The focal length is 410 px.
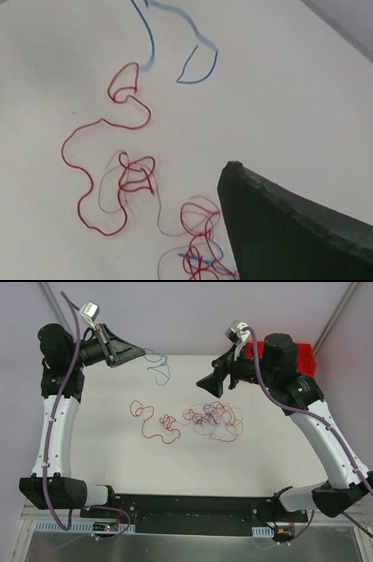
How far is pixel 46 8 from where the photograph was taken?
698 mm

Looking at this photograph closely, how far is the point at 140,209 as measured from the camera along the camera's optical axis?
554 mm

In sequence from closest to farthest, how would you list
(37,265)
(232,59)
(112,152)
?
(37,265) → (112,152) → (232,59)

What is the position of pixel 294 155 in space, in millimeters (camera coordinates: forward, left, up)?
(603, -143, -19)

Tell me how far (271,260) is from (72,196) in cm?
48.1

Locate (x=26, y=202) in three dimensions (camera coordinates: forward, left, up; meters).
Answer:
(0.546, 0.227, -0.089)

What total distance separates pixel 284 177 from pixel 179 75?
0.217 metres

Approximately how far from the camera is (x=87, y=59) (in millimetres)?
655

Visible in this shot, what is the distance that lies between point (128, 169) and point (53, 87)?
0.188 metres

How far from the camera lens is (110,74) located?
644 mm

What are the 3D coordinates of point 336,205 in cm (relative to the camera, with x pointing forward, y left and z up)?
(57.5, -18.7, -8.3)

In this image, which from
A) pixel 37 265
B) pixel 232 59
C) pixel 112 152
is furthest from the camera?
pixel 232 59

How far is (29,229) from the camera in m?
0.531

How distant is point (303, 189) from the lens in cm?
58.2

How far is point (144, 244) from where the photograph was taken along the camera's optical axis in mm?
535

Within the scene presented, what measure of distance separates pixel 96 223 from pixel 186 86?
253 mm

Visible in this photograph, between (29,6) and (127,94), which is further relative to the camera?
(29,6)

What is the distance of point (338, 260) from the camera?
0.270ft

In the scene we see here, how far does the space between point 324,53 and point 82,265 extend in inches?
19.12

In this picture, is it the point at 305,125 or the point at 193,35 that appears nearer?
the point at 305,125

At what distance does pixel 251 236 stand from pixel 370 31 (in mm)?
639

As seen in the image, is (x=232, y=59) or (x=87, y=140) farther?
(x=232, y=59)

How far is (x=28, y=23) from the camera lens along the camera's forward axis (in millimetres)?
680
